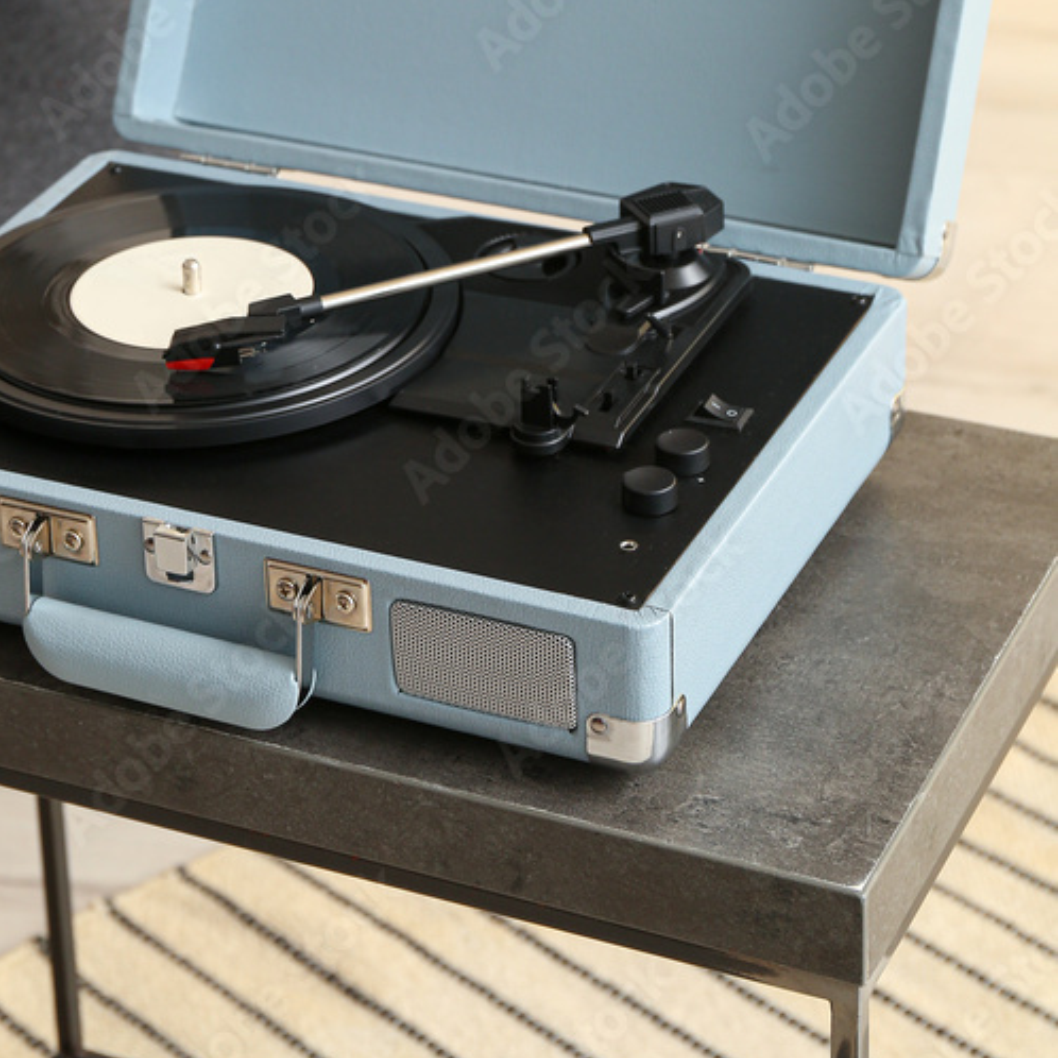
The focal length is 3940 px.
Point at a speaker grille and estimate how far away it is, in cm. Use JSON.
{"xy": [485, 663], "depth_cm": 131.5}
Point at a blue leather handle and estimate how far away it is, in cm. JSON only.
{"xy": [162, 666], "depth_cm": 134.7}
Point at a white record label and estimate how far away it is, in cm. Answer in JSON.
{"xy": [162, 296], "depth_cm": 147.1}
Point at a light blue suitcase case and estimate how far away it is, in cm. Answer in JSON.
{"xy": [508, 49], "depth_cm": 160.1}
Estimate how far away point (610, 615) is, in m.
1.289
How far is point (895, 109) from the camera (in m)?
1.510
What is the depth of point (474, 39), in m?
1.608
